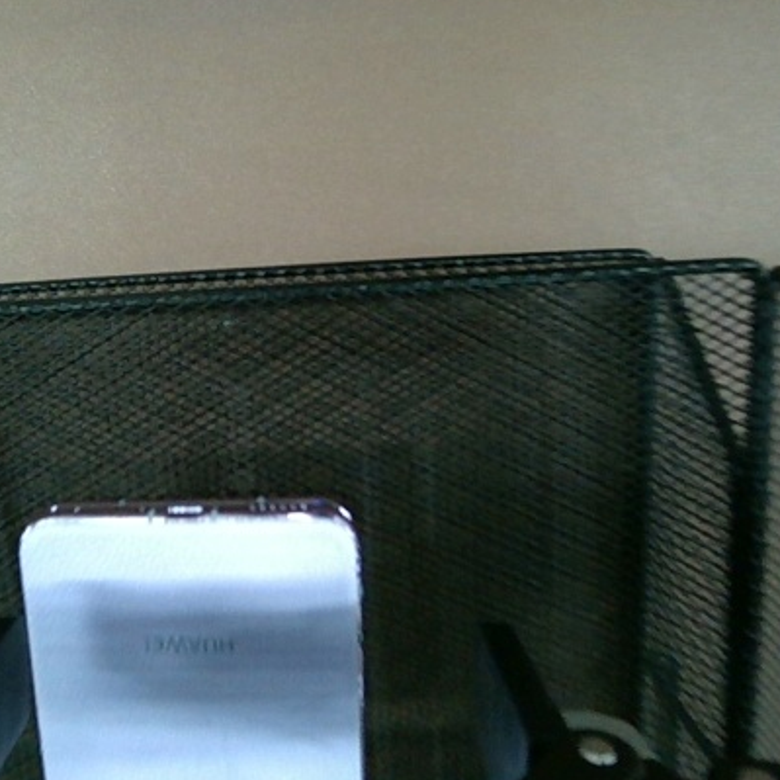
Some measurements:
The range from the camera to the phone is 0.17 m.
